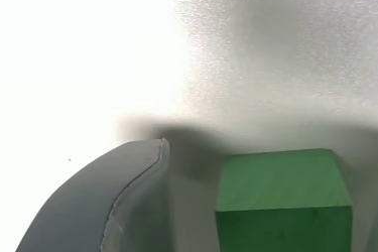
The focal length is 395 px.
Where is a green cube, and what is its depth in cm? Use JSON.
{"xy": [283, 229], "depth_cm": 11.7}
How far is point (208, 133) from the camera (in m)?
0.150
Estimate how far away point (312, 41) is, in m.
0.127
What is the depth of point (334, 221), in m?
0.114
